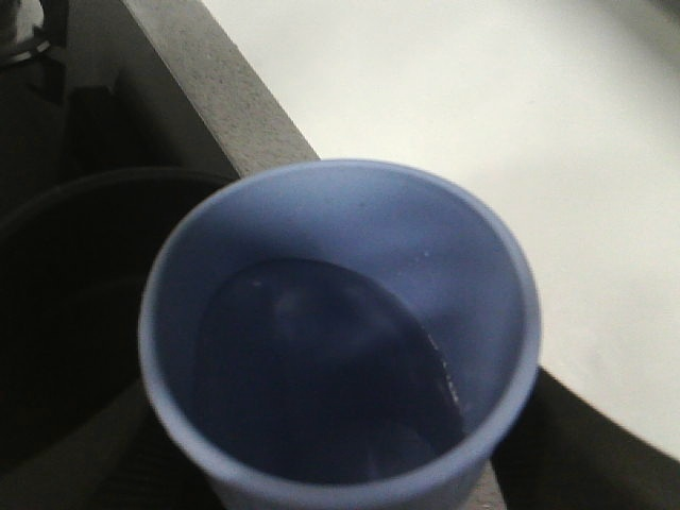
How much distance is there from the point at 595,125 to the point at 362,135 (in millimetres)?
205

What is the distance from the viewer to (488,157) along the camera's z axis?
402mm

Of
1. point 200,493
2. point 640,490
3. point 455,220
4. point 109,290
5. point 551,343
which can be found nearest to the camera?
point 640,490

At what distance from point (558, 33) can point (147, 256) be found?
0.961 feet

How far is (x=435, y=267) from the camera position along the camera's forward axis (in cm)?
13.1

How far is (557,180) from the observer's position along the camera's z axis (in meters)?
0.369

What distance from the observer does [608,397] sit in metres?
0.384

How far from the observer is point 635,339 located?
36.1 centimetres

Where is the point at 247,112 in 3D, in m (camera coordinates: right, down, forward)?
(-0.099, -0.135, 0.532)

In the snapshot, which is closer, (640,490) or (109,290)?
(640,490)

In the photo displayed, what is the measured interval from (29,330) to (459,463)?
0.784ft

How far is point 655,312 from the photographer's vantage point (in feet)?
1.141

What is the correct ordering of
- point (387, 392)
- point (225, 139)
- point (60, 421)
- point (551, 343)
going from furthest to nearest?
1. point (225, 139)
2. point (551, 343)
3. point (60, 421)
4. point (387, 392)

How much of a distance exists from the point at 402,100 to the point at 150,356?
0.394 meters

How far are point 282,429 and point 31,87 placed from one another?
1.409 feet

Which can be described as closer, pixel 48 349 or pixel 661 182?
pixel 48 349

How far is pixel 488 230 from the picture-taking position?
0.109 m

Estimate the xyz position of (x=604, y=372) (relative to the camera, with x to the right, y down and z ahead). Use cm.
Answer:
(18.9, 9.4, 38.2)

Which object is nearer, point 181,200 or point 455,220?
point 455,220

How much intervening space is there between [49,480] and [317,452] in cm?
7.4

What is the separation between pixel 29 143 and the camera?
0.401 metres

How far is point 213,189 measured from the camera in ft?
0.825

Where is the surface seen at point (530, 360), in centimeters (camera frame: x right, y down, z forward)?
(3.1, 1.9, 8.7)
